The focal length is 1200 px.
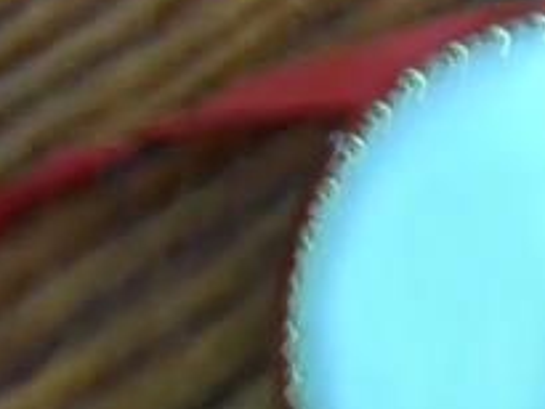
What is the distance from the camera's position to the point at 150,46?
1.409ft

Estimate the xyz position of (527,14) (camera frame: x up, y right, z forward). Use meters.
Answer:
(0.066, 0.087, 0.413)

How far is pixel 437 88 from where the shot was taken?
30.5 centimetres

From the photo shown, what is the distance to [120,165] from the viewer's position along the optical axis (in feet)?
1.40

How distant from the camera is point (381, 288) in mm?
299

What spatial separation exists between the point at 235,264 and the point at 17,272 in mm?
74

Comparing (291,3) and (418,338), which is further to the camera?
(291,3)

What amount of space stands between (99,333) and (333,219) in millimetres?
145

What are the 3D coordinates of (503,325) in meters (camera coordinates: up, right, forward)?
(-0.030, 0.057, 0.292)

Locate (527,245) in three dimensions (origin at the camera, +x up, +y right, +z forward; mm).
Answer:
(-10, 63, 294)

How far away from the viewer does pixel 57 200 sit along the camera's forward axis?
429 millimetres

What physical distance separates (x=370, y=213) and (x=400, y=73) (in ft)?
0.39

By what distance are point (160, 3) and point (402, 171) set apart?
0.514ft

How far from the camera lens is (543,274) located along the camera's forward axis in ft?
0.96

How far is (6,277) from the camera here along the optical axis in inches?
16.89

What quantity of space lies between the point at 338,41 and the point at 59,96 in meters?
0.10

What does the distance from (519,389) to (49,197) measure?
0.655 ft

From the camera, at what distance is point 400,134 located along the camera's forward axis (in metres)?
0.30

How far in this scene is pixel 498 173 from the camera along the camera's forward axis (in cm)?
29.7
